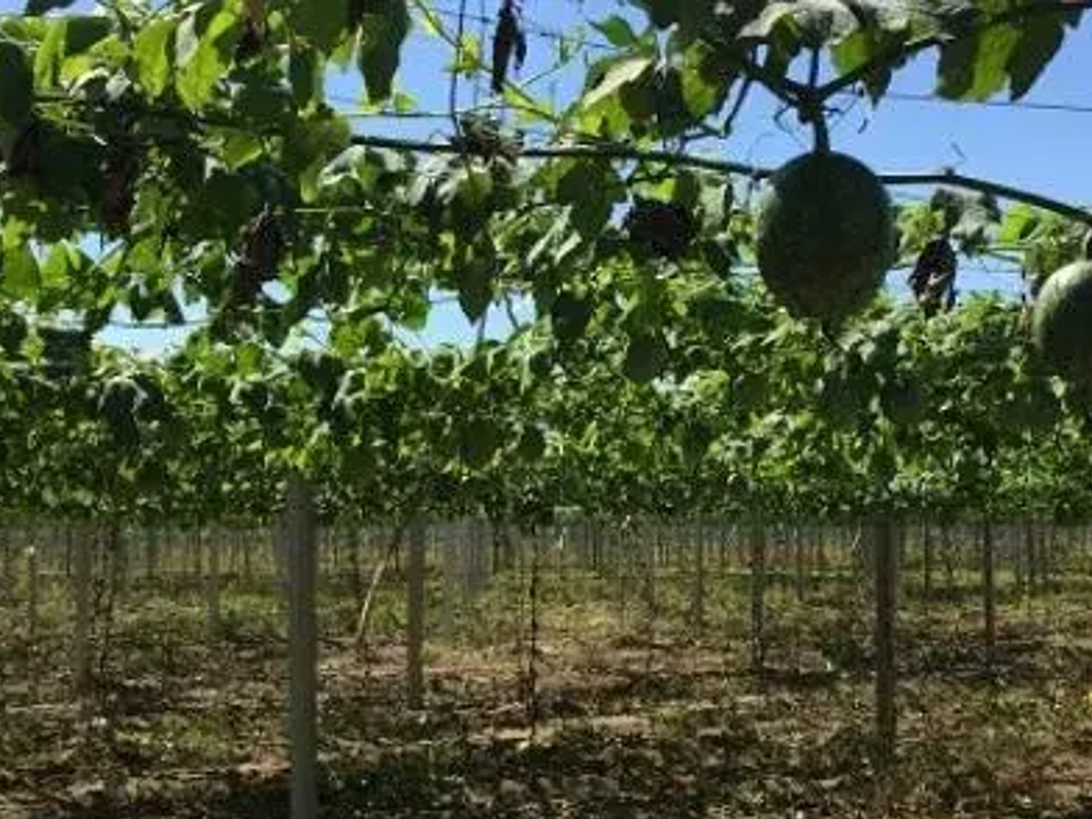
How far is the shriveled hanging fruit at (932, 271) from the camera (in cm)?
256.2
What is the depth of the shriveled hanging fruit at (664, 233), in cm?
266.0
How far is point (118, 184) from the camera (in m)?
2.901
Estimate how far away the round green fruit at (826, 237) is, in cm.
172.6
